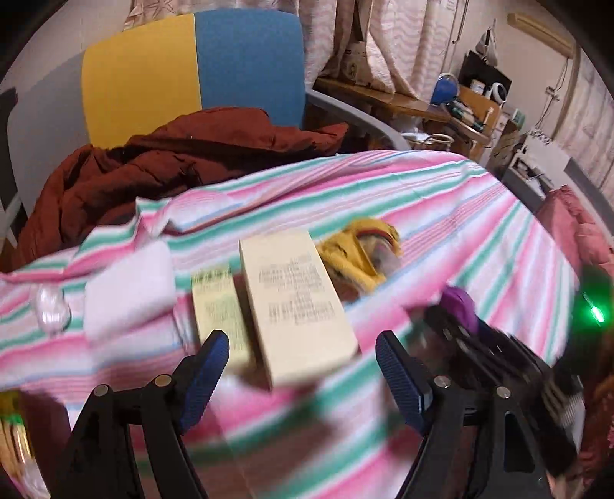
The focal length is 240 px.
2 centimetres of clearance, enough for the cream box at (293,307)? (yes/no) No
